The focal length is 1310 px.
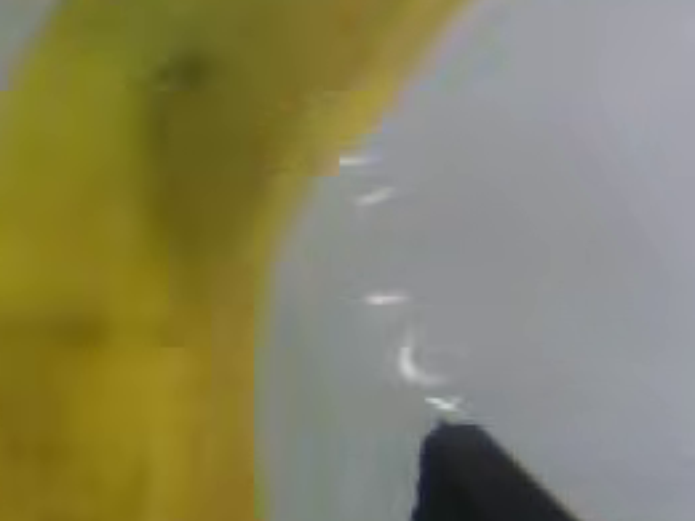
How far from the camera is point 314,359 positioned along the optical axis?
212mm

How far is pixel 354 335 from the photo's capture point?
21.7cm

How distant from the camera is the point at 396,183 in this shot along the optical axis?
22.0cm

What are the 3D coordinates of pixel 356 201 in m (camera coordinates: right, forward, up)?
(0.002, 0.216, 0.010)

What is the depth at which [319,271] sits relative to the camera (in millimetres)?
212

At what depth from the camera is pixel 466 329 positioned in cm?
23.1

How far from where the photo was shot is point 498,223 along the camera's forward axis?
0.234m

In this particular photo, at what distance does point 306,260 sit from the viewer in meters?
0.211

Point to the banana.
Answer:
(196, 249)

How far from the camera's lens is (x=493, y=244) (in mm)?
234

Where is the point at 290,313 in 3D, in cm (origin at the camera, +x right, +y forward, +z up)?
(-0.9, 20.9, -0.8)
